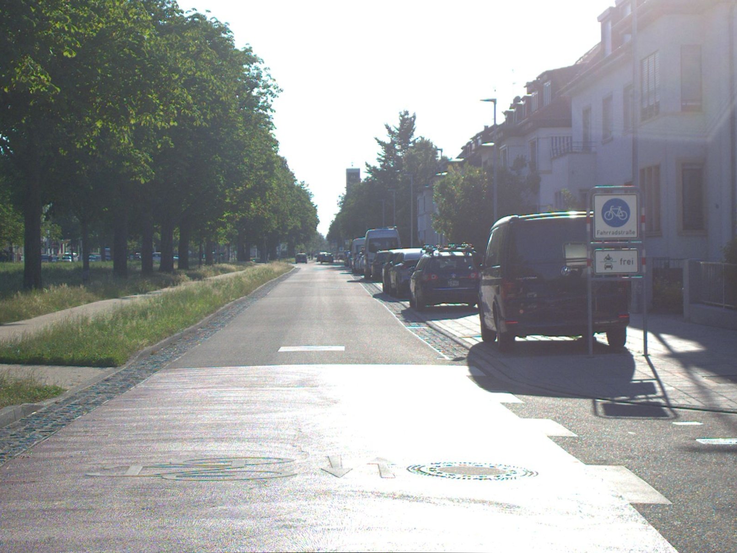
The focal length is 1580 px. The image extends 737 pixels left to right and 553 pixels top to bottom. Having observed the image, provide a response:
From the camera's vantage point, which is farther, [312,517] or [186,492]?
[186,492]

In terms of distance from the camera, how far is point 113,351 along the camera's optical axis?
21555mm

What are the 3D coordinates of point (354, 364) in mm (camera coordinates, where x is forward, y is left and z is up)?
(20122, 181, -1113)

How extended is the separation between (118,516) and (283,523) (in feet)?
3.02

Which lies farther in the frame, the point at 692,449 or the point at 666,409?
the point at 666,409

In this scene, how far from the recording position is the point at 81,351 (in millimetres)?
21345

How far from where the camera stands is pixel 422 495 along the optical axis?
367 inches

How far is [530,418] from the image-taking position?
14.1 m

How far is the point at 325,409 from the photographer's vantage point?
46.7 feet

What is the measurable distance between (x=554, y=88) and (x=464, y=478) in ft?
226

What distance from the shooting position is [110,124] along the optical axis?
131 ft

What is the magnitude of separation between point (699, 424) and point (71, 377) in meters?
8.06

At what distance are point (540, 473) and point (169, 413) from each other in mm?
4667

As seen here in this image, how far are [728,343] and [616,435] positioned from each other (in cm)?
1066

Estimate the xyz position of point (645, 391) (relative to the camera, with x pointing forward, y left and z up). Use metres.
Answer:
(16.57, -2.90, -1.20)

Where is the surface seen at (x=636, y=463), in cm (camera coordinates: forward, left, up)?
(1084, -184, -127)

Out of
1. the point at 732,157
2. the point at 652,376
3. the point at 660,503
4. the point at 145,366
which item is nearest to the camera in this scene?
the point at 660,503

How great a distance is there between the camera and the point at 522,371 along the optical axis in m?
19.6

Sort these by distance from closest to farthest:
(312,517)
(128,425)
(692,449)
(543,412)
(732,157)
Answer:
(312,517)
(692,449)
(128,425)
(543,412)
(732,157)

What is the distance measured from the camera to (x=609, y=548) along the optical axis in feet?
26.3

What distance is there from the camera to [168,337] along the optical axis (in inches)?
1012

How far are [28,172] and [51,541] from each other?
5012 centimetres

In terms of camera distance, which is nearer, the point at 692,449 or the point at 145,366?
the point at 692,449
